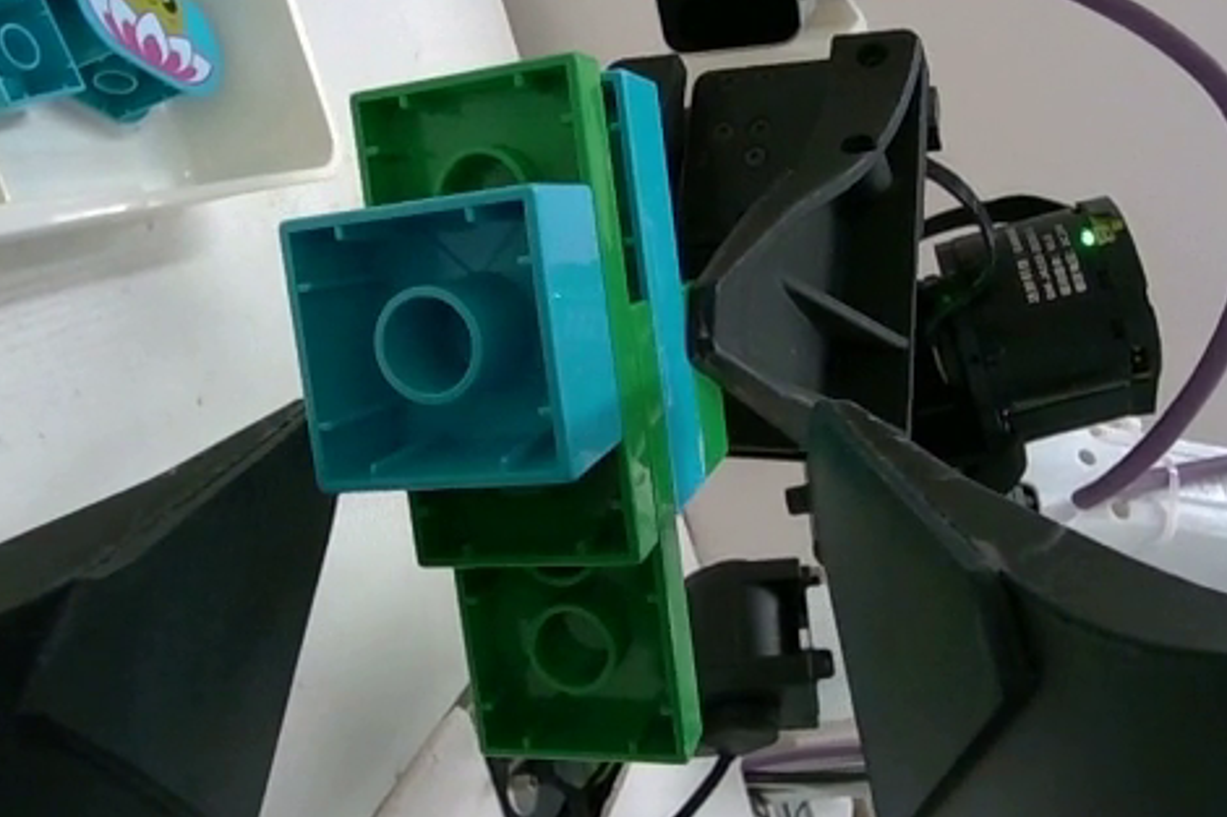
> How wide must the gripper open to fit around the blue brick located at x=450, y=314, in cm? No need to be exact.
3 cm.
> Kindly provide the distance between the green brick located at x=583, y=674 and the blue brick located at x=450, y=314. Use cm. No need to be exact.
5 cm.
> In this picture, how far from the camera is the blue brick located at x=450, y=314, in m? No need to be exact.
0.12 m.
